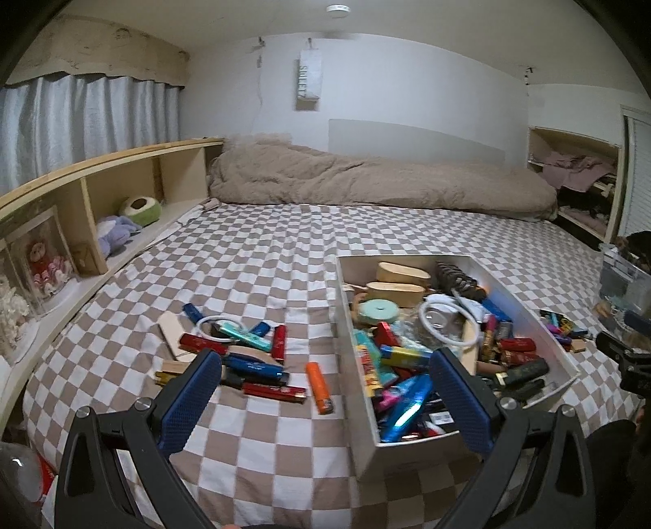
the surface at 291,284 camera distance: 54 cm
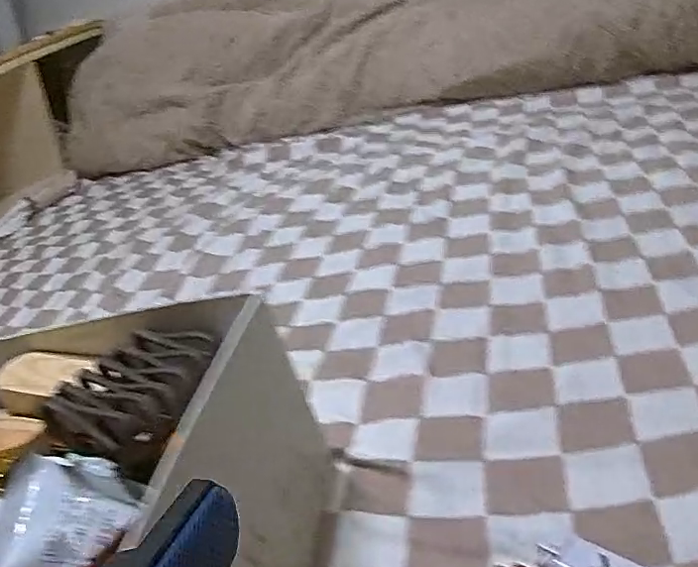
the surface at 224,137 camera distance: 104 cm
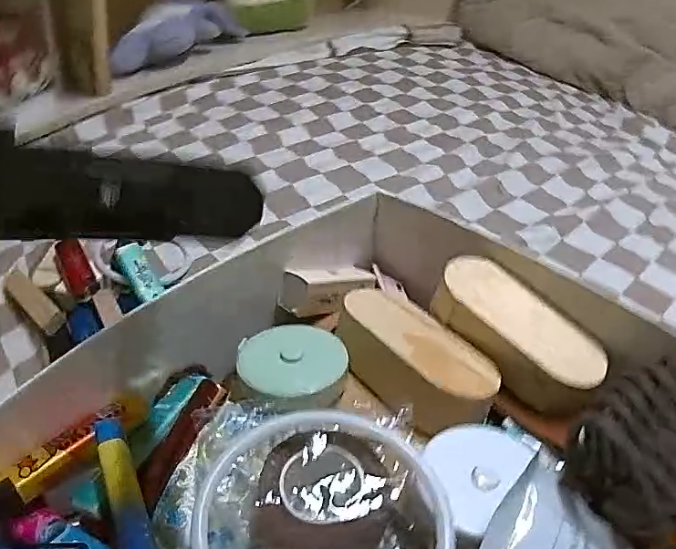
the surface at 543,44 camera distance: 90 cm
